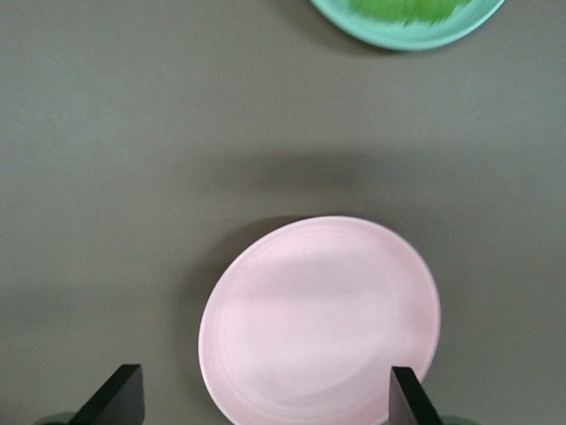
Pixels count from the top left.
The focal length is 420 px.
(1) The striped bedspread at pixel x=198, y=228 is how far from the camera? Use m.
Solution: not found
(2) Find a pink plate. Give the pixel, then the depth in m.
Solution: x=319, y=331, 0.347 m
